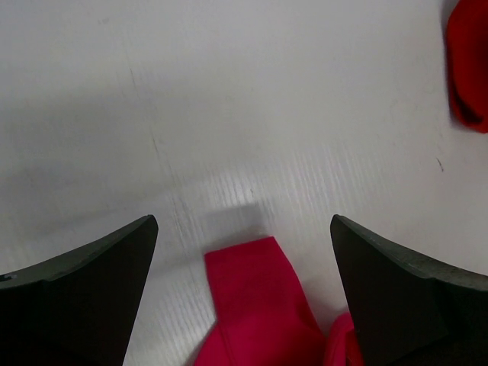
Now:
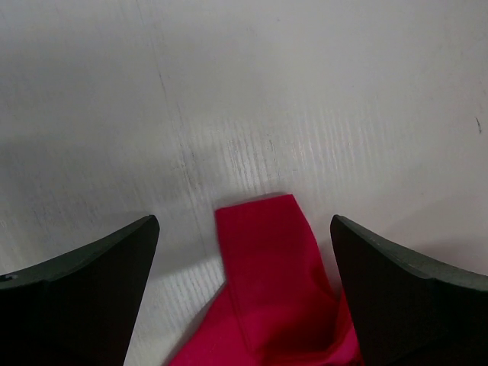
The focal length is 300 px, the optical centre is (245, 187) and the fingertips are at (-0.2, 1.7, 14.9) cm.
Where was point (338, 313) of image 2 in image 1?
[326, 348]
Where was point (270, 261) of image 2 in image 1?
[257, 299]
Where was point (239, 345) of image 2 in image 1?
out of view
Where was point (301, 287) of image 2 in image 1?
[287, 324]
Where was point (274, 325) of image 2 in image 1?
[264, 361]
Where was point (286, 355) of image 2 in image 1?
out of view
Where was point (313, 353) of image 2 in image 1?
out of view
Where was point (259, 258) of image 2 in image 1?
[246, 297]
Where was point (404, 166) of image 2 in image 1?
[375, 206]
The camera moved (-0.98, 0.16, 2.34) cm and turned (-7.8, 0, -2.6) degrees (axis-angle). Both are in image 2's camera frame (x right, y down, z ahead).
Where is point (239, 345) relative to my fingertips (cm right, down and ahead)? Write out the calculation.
Same point in image 1: out of view, so can't triangulate
Depth by eye ~ 17.1 cm
Right of the camera = (x - centre x) * depth / focal length = (239 - 245) * 17.1 / 300 = -0.3 cm
Down from the camera = (y - centre y) * depth / focal length = (345 - 187) * 17.1 / 300 = 9.0 cm
Offset = (right, down, depth) - fingertips = (-0.3, 9.0, 17.1) - (-0.2, 1.7, 14.9) = (-0.1, 7.3, 2.2) cm
Between the fingers? no
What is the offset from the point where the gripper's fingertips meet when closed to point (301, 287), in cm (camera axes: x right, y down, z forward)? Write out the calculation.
Same point in image 1: (287, 324)
Lens distortion: small
Corrected for the turn = (287, 324) rotated by (7.8, 0, 2.6) degrees = (280, 279)
Shift in x = 280 - 301 = -21 px
Pixels from centre = 280 - 245 = 35 px
Depth = (focal length * move right - pixels from centre * move ahead) / shift = (300 * (-0.98) - 35 * 2.34) / (-21) = (-294 - 81.9) / (-21) = -375.9 / (-21) = 17.9 cm
Right of the camera = (x - centre x) * depth / focal length = (301 - 245) * 17.9 / 300 = 3.3 cm
Down from the camera = (y - centre y) * depth / focal length = (287 - 187) * 17.9 / 300 = 6.0 cm
Offset = (right, down, depth) - fingertips = (3.3, 6.0, 17.9) - (-0.2, 1.7, 14.9) = (3.5, 4.3, 3.0) cm
Between the fingers? no
